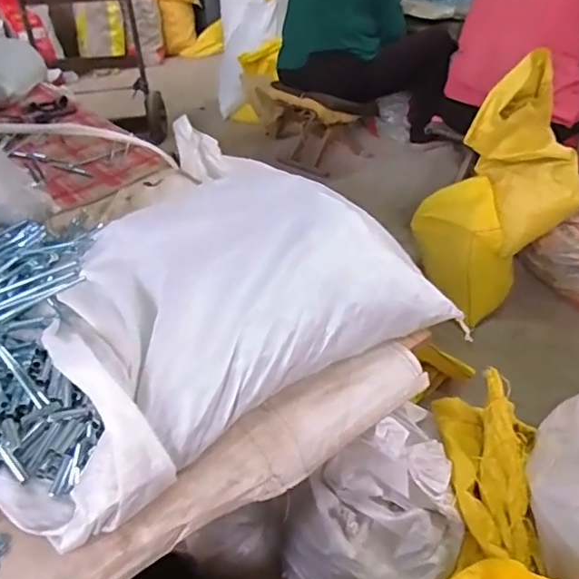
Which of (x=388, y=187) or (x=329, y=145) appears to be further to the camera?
(x=329, y=145)

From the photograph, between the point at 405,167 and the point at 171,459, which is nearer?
the point at 171,459

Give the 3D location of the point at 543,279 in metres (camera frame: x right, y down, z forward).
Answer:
(0.712, -0.026, 1.511)

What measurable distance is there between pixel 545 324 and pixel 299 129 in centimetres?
131.7

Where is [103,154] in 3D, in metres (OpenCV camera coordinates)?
(-0.444, -0.321, 1.275)

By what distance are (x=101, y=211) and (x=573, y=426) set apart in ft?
2.953

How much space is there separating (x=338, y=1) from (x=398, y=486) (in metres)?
1.764

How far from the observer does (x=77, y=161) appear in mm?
1250

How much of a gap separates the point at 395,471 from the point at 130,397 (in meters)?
0.389

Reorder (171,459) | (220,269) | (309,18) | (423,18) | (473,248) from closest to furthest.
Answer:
(171,459), (220,269), (473,248), (309,18), (423,18)

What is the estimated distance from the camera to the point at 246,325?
2.018ft

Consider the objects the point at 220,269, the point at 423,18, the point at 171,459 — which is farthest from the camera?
the point at 423,18

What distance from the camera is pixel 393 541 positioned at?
2.348ft

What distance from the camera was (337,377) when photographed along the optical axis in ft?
2.219

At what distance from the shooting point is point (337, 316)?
64.2 centimetres

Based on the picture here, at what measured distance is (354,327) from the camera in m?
0.655

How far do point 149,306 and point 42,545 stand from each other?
0.920 ft

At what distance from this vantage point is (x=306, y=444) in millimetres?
612

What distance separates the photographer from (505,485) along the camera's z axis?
735mm

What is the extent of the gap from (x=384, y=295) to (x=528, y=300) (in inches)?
40.81

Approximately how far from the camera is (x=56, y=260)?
782mm

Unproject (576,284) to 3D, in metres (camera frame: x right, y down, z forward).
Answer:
(0.773, -0.013, 1.450)

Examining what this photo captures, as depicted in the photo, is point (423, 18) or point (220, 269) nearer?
point (220, 269)
